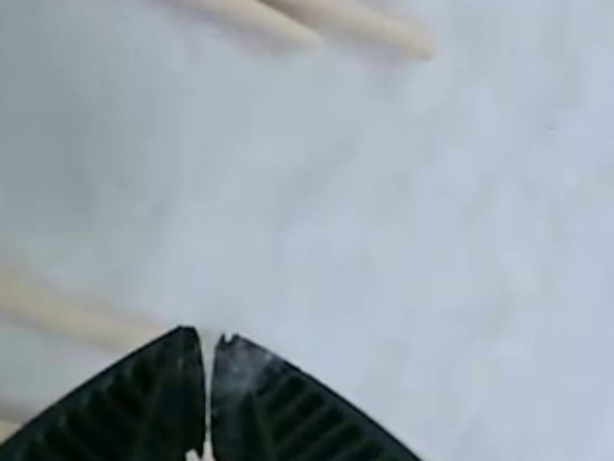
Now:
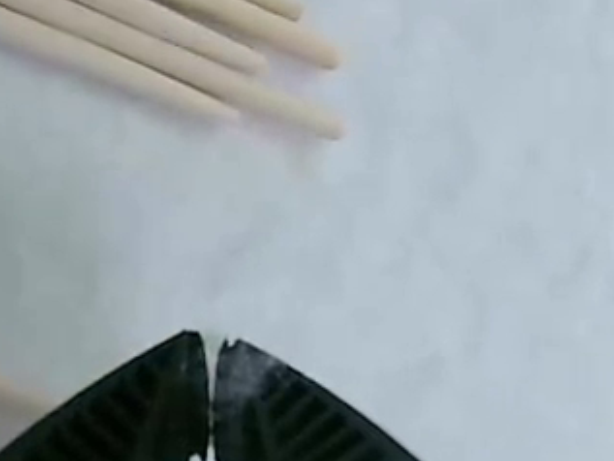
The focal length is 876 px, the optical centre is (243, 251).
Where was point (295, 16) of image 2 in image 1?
out of view
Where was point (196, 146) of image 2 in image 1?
[274, 70]
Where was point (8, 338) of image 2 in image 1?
[77, 260]
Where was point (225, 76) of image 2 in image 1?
out of view
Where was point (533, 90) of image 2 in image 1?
out of view
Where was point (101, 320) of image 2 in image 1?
[168, 247]
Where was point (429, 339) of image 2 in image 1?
[504, 281]
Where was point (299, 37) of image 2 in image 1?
out of view
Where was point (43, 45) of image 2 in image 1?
out of view
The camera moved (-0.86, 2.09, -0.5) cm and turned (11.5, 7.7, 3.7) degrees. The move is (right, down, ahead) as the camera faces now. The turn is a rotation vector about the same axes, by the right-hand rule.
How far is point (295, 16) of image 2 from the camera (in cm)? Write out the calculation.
Same point in image 1: out of view, so can't triangulate
Depth ≈ 18.4 cm
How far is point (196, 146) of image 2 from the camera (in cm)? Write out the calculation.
Same point in image 1: (274, 70)
Lens distortion: small
Corrected for the turn = (274, 70) rotated by (-11.5, -7.7, -3.7) degrees = (150, 250)
Shift in y = 250 - 146 = 104 px
Pixels from centre = 250 - 251 = -1 px
Depth = (focal length * move down - pixels from centre * move ahead) / shift = (876 * 2.09 - (-1) * (-0.5)) / 104 = (1830.84 - 0.5) / 104 = 1830.34 / 104 = 17.6 cm
